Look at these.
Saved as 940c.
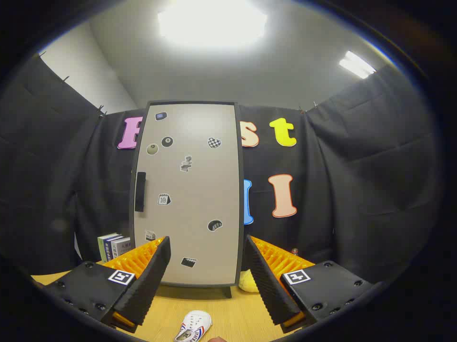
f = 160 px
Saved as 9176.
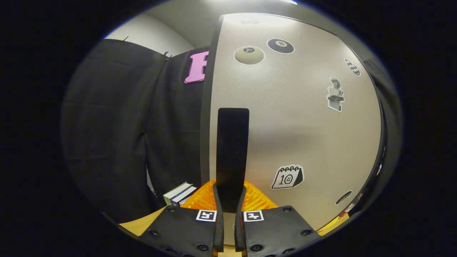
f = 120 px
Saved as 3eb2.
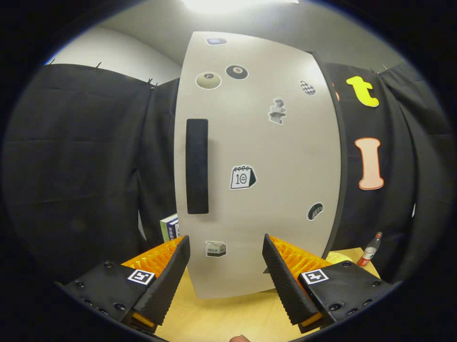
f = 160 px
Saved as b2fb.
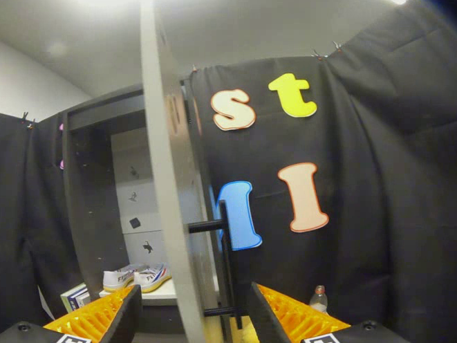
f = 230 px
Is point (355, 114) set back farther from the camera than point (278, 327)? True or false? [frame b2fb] true
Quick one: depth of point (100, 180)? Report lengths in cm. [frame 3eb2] 65.9 cm
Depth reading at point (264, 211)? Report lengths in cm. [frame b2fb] 84.5 cm
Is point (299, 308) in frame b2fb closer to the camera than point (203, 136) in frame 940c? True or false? true
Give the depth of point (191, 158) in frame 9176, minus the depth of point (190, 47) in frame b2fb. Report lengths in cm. -126.7 cm
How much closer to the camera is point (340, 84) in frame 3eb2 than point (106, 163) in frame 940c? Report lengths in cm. 28.2 cm
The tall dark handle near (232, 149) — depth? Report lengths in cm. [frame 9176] 10.4 cm
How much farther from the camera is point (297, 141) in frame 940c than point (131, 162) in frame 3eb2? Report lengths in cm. 31.2 cm
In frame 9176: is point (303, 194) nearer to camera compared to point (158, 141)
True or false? true
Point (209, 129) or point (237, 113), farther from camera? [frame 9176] point (209, 129)
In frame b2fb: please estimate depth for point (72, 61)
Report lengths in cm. 178.6 cm
